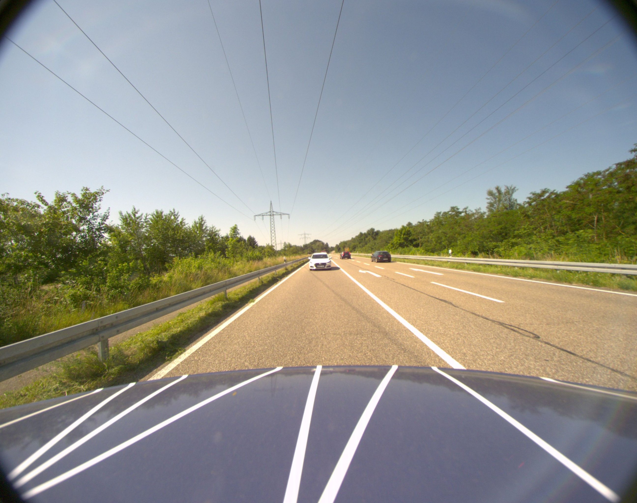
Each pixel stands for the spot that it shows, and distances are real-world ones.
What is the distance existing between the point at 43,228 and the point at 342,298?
1107cm

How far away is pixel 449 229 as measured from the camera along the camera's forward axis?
1231 inches

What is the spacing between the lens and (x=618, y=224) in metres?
15.4

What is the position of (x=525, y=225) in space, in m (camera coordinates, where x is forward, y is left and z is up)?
(19.08, -17.54, 2.47)

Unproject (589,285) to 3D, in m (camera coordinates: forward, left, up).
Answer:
(7.69, -9.29, -1.06)

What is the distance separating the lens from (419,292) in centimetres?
831

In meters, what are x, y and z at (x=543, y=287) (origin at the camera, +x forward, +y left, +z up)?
(8.32, -8.33, -1.26)

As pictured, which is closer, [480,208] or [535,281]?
[535,281]

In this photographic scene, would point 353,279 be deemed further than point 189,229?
No

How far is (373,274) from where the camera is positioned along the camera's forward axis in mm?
14717

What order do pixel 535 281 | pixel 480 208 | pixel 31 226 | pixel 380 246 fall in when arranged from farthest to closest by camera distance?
pixel 380 246
pixel 480 208
pixel 535 281
pixel 31 226

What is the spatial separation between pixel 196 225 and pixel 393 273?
26343 mm

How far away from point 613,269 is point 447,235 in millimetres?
25130

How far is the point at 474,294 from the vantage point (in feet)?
25.2

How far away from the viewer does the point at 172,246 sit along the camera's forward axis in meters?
29.6

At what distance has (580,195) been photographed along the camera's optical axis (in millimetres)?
16285

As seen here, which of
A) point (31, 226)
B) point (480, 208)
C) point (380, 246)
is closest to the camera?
point (31, 226)

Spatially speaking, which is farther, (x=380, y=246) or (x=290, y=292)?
(x=380, y=246)

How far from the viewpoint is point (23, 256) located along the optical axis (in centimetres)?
960

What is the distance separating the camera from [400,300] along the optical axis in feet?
23.6

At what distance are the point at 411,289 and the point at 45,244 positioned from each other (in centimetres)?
1416

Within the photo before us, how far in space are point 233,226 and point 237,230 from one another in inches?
24.4

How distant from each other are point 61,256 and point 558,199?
30.5m
